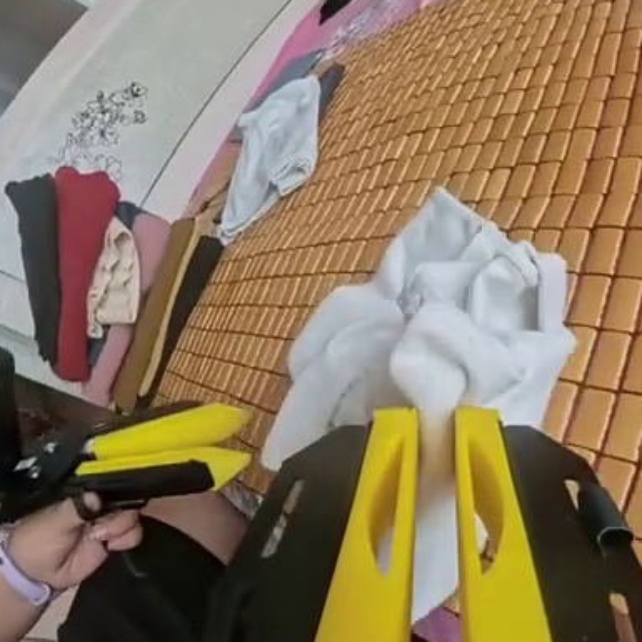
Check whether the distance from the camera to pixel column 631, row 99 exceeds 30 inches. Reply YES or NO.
NO.
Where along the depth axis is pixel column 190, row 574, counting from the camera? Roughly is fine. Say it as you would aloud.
Seventeen inches.
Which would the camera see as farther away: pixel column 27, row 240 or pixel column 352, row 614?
Pixel column 27, row 240.
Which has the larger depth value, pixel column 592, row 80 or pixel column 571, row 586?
Pixel column 592, row 80.
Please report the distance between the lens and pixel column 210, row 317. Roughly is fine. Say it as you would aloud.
Twenty-seven inches.
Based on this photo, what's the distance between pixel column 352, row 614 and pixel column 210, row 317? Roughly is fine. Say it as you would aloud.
Twenty-six inches.
